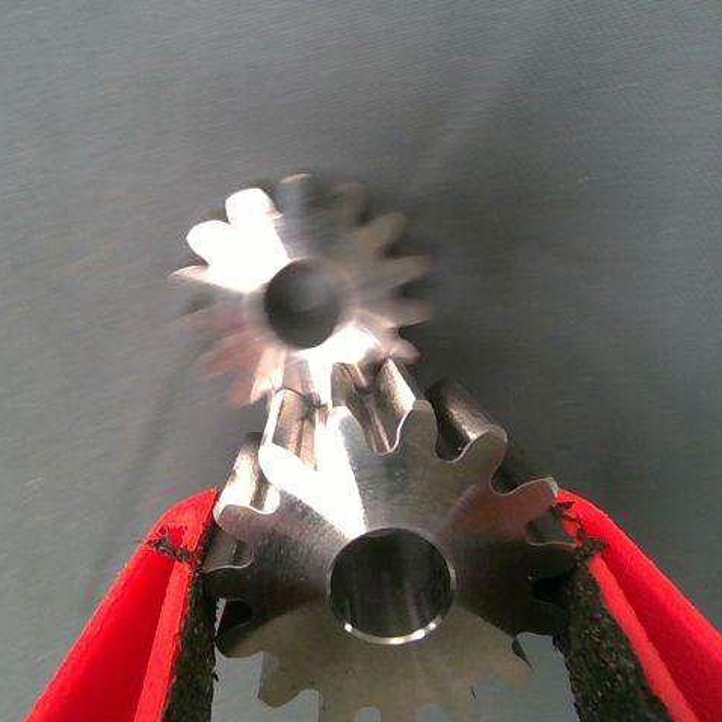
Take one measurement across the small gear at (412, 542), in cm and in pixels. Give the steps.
True size: about 4.7 cm
Edge pixels: (215, 542), (570, 542)
Size in pixels = 570 - 215 = 355 px
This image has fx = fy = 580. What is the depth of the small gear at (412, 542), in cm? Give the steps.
Distance from the camera = focal length * true size / size in pixels = 580 * 4.7 / 355 = 7.7 cm
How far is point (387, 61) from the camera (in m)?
0.12
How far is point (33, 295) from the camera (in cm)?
12.4
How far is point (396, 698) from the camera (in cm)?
7.7
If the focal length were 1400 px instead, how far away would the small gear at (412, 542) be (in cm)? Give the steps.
Distance from the camera = focal length * true size / size in pixels = 1400 * 4.7 / 355 = 18.5 cm
